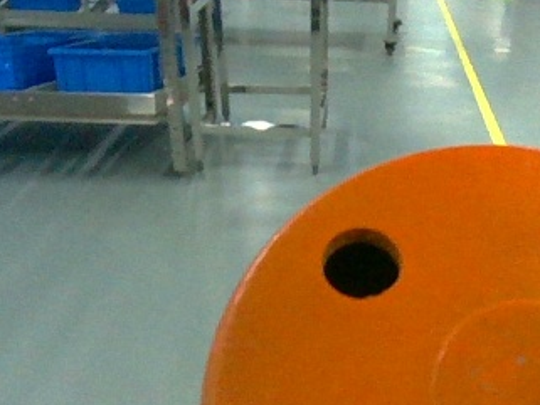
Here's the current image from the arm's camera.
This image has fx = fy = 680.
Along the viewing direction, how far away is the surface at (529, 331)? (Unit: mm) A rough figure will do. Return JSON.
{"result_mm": 73}
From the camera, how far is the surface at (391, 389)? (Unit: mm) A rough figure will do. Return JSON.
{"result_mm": 73}
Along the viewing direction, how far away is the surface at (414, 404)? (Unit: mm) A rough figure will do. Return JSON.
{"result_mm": 71}
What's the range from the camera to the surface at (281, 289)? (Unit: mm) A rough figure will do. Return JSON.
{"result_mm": 83}
